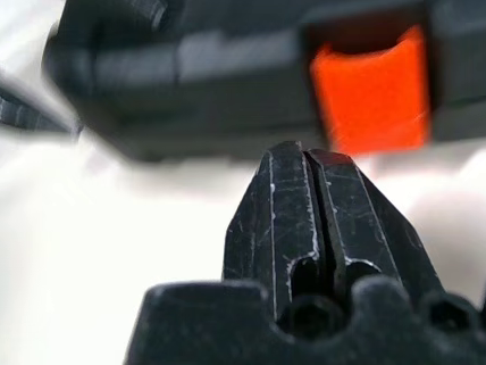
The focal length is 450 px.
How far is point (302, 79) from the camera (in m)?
0.137
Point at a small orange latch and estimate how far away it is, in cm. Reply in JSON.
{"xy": [373, 93], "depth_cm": 13.6}
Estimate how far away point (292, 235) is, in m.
0.068
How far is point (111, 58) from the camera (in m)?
0.154
